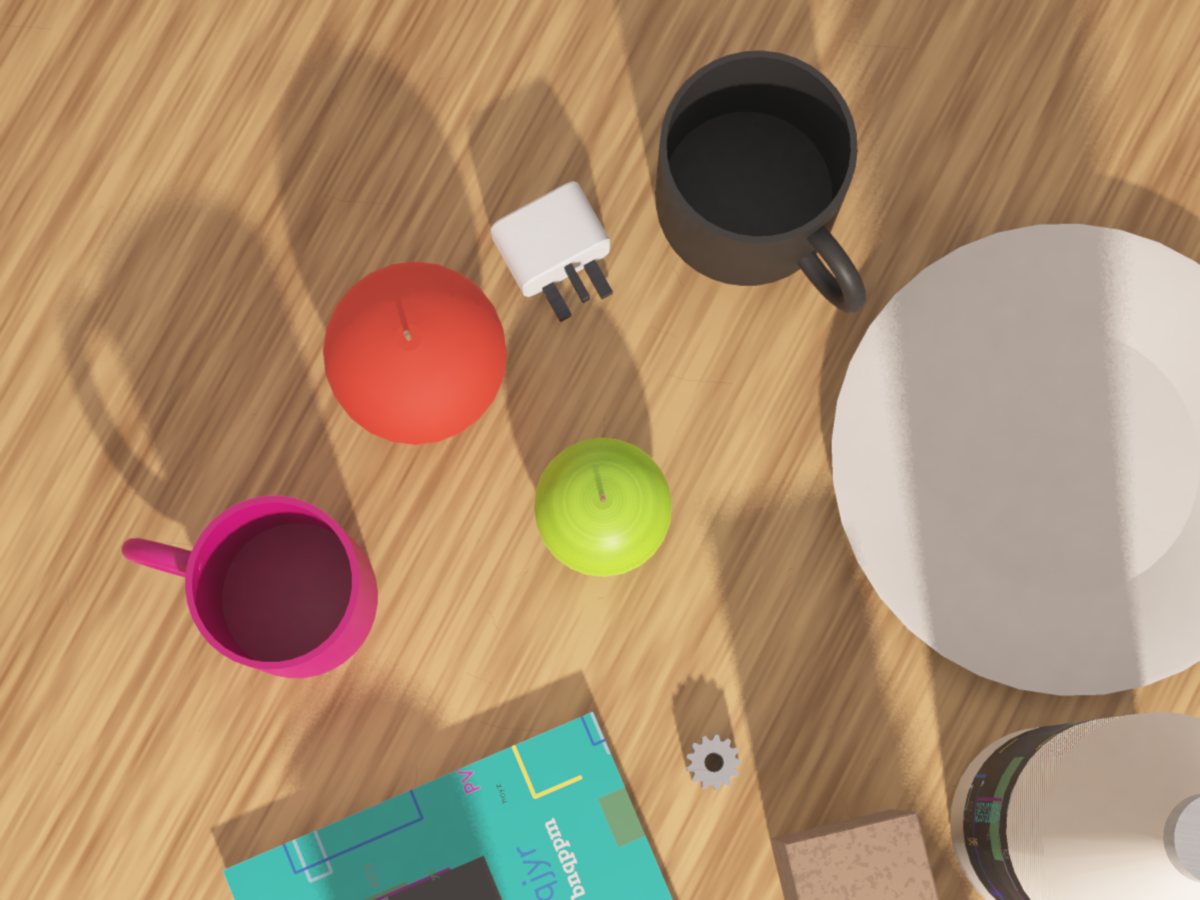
distance the charger located at column 554, row 246 to point column 569, row 515 (metres)	0.128
est. distance the gear located at column 724, row 756 to the plate located at column 1034, row 458 (metres)	0.200
the gear located at column 724, row 756 camera range (metres)	1.082
measured depth of the plate located at column 1034, row 458 (metres)	1.115
distance camera to the charger located at column 554, row 246 (metres)	1.100
camera depth of the mug located at column 273, row 586 (metres)	1.108
point column 750, row 49 depth from viewpoint (metres)	1.147
point column 789, row 216 distance from lens (metres)	1.131
